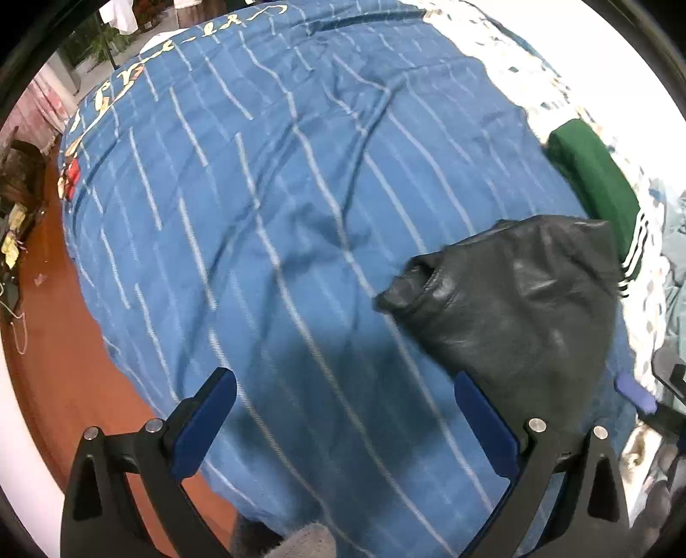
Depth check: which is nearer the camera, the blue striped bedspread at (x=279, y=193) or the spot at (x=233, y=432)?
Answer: spot at (x=233, y=432)
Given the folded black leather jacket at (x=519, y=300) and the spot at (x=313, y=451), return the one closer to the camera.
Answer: spot at (x=313, y=451)
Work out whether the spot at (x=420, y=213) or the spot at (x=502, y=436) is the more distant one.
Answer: spot at (x=420, y=213)
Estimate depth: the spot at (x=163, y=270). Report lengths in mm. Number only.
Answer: 168
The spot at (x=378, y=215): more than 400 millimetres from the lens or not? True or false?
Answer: false
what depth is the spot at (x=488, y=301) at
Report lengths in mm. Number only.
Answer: 205
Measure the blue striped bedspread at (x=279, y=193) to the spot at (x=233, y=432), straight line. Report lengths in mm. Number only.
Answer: 184
